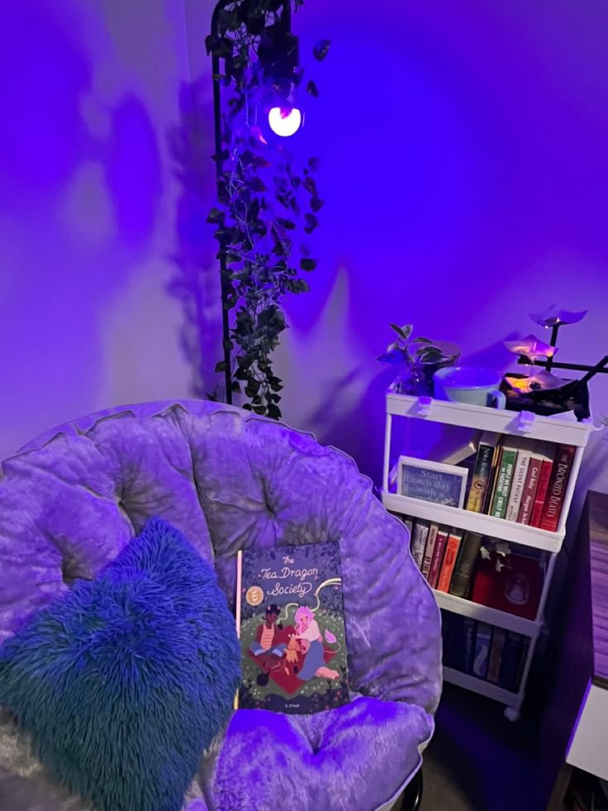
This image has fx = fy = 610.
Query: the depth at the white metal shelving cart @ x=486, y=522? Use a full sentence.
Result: The range from the camera to the white metal shelving cart @ x=486, y=522 is 1174 millimetres.
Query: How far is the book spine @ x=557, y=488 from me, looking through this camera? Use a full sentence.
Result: The z-distance from the camera to the book spine @ x=557, y=488 is 1112 millimetres.
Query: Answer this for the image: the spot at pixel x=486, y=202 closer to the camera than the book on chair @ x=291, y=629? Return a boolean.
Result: False
